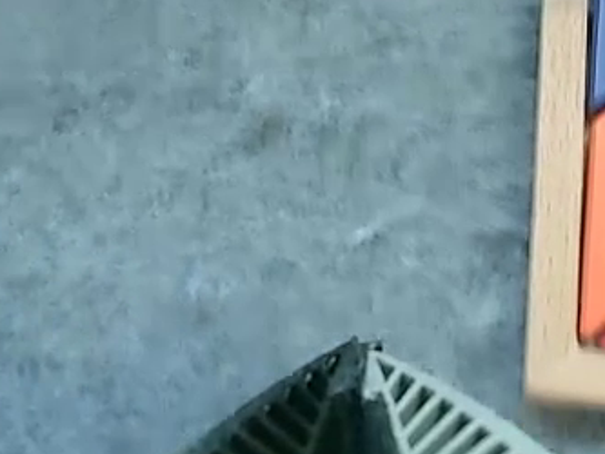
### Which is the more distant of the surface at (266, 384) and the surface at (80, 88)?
the surface at (80, 88)

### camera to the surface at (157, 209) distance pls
19.2 centimetres

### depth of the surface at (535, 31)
19.3 centimetres

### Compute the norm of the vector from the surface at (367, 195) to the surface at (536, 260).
4.2 centimetres

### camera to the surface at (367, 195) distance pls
18.4 centimetres

